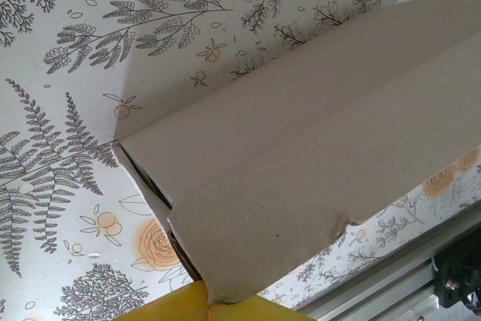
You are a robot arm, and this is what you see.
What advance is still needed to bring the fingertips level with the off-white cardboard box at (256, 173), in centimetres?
approx. 2.2 cm
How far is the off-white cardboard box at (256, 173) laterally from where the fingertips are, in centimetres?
1.4 cm to the right
